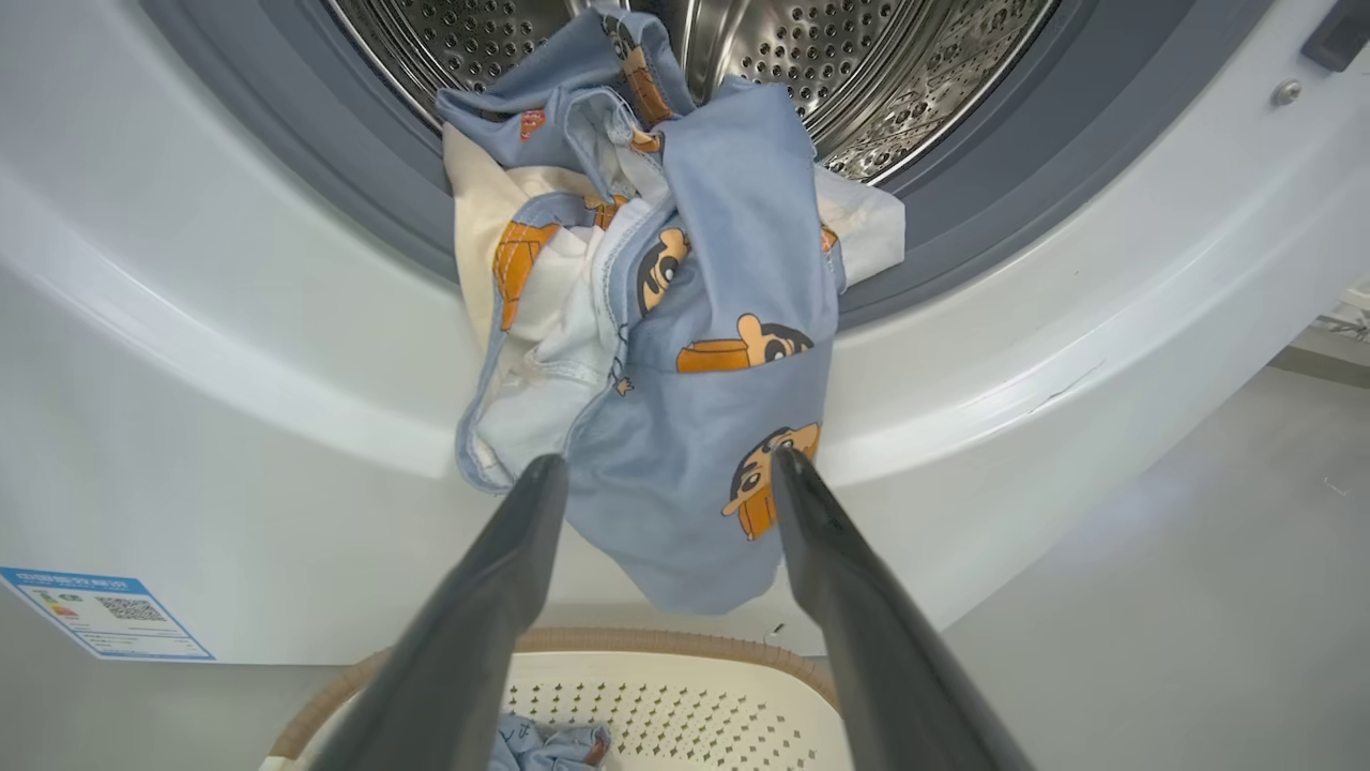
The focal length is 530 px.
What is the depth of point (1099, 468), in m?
0.282
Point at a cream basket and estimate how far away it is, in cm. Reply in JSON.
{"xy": [665, 643], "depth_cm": 28.8}
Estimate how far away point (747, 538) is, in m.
0.201
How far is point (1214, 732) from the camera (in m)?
0.468
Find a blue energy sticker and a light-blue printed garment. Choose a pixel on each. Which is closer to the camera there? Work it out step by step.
Blue energy sticker: at (101, 609), depth ≈ 25.2 cm
Light-blue printed garment: at (686, 354), depth ≈ 16.5 cm
Compare the depths: 16.5 < 25.2
Closer: light-blue printed garment
